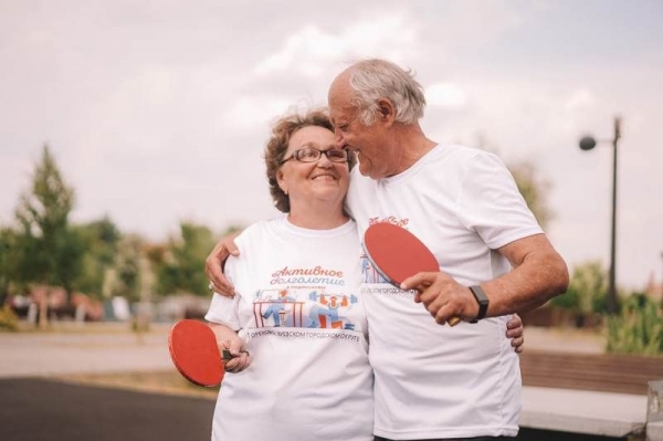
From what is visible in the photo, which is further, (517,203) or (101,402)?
(101,402)

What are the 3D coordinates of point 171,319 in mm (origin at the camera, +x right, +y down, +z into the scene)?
(-11055, 6885, 58000)

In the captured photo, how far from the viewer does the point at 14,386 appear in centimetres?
1198

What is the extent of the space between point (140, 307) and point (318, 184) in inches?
2328

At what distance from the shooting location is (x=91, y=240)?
34.7 meters

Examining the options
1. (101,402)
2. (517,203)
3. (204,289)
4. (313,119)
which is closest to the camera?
(517,203)

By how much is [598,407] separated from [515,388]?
123 inches

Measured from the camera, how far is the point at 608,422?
4.77 metres

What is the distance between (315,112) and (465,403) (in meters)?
1.44

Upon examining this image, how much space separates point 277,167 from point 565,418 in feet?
8.36

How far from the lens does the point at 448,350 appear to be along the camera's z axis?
8.44 feet

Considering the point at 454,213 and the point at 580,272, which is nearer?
the point at 454,213

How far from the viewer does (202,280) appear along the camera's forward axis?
158 ft

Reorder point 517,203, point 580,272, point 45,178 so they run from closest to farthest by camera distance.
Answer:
point 517,203
point 45,178
point 580,272

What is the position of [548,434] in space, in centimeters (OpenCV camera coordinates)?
(134, 132, 517)

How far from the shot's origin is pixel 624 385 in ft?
25.5

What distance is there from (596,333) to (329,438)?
3842cm

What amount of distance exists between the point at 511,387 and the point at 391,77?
1053mm

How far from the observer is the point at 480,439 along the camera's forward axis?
253 centimetres

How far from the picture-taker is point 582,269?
193 feet

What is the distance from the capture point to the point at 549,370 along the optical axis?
8.27 meters

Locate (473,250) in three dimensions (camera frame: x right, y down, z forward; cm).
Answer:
(44, 9, 257)

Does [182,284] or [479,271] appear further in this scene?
[182,284]
